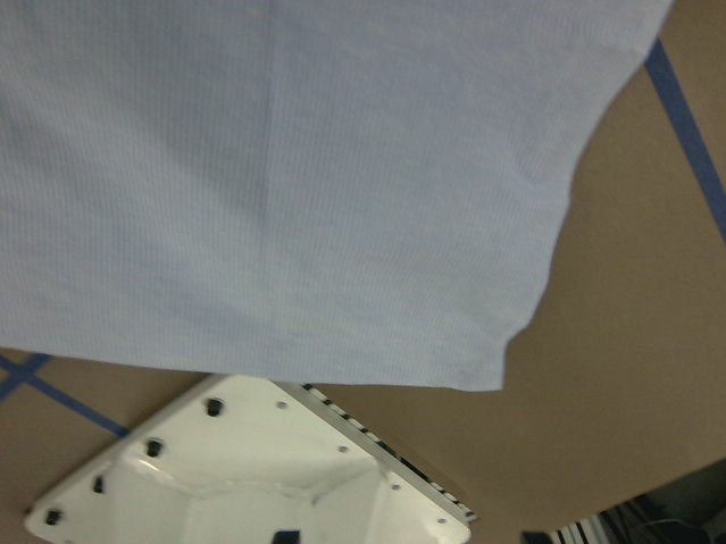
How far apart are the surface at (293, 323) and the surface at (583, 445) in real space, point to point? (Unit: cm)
25.7 cm
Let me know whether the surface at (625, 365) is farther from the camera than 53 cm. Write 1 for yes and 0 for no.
0
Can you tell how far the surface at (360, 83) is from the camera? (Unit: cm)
23.5 cm
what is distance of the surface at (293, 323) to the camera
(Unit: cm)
31.5 cm
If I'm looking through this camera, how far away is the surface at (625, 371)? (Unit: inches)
14.3 in
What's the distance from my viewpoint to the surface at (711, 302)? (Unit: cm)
32.9 cm
